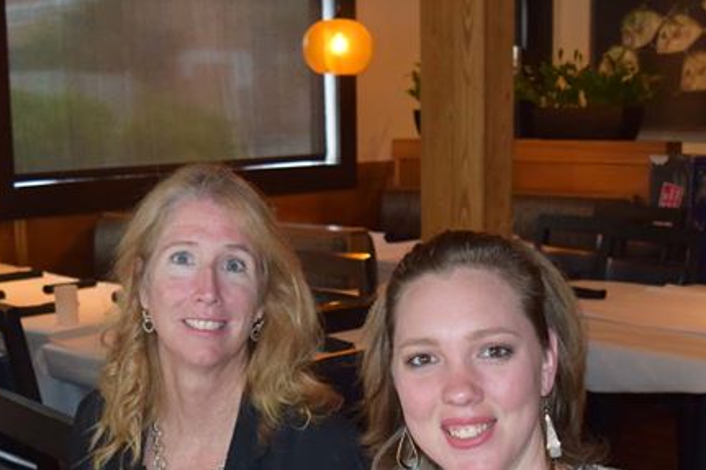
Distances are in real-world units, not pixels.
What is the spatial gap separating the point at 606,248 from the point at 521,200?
1949mm

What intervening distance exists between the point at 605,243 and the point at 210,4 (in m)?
3.02

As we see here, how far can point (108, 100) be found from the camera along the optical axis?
274 inches

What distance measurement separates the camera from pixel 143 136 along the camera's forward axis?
7.14 metres

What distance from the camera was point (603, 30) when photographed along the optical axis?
966 cm

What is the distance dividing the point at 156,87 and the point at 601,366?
3.88 metres

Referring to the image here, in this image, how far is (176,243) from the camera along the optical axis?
2.06 m

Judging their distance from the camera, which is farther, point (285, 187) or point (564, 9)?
point (564, 9)

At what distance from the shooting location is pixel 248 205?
209cm

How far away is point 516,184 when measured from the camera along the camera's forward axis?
790 centimetres

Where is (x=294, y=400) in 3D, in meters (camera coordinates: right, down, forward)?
(-0.09, 0.25, 1.97)

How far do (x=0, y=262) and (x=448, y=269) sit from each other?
5124 millimetres

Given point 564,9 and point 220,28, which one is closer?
point 220,28

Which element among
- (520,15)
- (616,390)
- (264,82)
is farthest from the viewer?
(520,15)

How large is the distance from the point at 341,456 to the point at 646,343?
87.7 inches

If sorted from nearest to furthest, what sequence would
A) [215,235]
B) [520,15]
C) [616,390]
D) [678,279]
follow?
[215,235] → [616,390] → [678,279] → [520,15]

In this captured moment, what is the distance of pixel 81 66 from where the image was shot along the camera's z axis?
6833mm

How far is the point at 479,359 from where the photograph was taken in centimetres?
156

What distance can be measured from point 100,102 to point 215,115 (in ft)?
2.59

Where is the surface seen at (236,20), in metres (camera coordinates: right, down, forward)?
(-0.65, -1.20, 7.58)

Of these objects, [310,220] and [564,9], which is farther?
[564,9]

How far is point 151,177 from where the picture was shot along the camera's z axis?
714 centimetres

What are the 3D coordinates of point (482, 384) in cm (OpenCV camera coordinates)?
(15, 17, 153)
